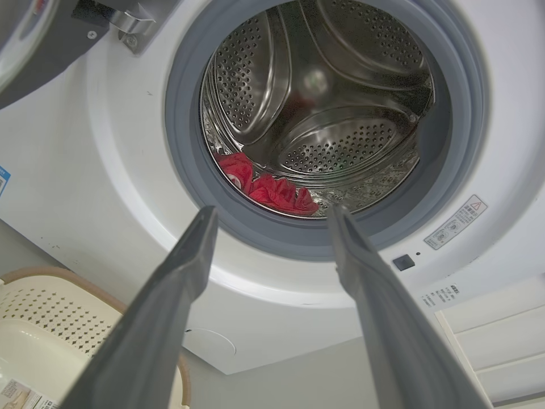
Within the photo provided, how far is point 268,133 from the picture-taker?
0.72 m

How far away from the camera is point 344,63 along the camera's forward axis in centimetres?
59.2

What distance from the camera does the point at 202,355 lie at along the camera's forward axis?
574 millimetres

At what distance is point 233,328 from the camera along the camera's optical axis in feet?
1.64

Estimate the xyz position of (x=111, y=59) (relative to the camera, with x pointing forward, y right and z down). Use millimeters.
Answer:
(294, -171, -153)

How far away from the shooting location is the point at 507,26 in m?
0.22

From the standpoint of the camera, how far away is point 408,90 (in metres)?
0.60

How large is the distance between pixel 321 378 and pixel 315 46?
92.5cm

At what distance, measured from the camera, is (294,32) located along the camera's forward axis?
573mm

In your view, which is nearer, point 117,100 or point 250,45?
point 117,100

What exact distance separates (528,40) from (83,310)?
599mm

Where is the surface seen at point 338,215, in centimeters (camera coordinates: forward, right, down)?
(9.8, 2.3, 0.4)

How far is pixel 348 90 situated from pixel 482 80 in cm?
40.4

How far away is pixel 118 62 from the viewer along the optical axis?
29.4 centimetres

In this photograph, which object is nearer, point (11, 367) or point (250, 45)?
point (11, 367)

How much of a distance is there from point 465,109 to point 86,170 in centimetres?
43.6

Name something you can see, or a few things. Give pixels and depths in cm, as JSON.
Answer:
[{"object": "clothes", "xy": [273, 190], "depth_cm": 51.1}]

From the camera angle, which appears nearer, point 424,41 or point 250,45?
point 424,41
